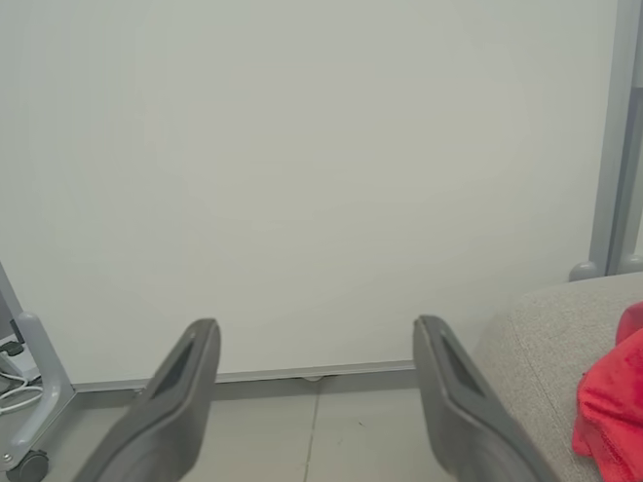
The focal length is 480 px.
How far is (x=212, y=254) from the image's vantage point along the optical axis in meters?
0.784

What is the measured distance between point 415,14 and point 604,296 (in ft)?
1.388

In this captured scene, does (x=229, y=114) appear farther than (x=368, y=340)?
No

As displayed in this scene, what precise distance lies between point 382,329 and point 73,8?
0.660 m

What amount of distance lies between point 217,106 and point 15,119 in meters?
0.308

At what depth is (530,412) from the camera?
36.3cm

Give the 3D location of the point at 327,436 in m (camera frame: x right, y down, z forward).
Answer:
(0.010, 0.341, 0.801)

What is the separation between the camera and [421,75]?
674mm

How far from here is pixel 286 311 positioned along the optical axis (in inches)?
32.26

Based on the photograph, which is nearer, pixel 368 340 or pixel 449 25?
pixel 449 25

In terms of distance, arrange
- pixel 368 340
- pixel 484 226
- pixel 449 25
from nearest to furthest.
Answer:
1. pixel 449 25
2. pixel 484 226
3. pixel 368 340

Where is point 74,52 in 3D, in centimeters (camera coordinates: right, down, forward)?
(-34.2, -26.0, 67.6)

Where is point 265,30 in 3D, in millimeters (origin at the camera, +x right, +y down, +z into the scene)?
(-75, -276, 660)

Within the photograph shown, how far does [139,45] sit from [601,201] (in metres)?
0.699

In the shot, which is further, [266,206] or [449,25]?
[266,206]

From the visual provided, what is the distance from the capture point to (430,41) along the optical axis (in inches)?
25.94

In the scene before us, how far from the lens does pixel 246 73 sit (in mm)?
681

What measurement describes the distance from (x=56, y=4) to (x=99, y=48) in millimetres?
73

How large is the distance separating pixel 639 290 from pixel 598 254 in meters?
0.353

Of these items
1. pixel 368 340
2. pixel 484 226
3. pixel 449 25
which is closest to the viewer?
pixel 449 25

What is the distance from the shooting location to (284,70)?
678mm

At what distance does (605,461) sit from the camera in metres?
0.271

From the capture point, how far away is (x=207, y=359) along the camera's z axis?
9.5 centimetres
